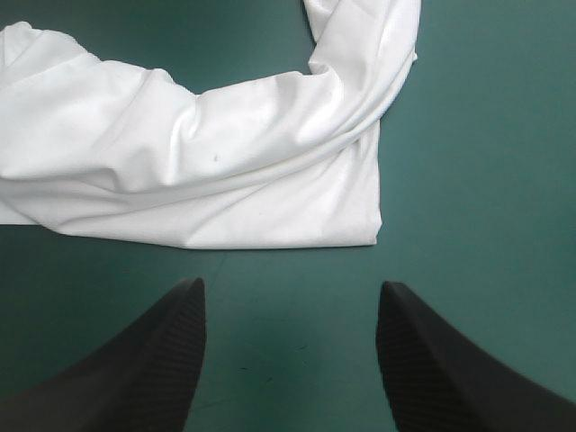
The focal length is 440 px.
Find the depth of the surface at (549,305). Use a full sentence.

The distance from the camera to the surface at (549,305) is 34.2 cm.

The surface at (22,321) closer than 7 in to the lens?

no

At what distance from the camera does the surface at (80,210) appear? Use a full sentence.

The surface at (80,210) appears at a camera distance of 32.4 cm.

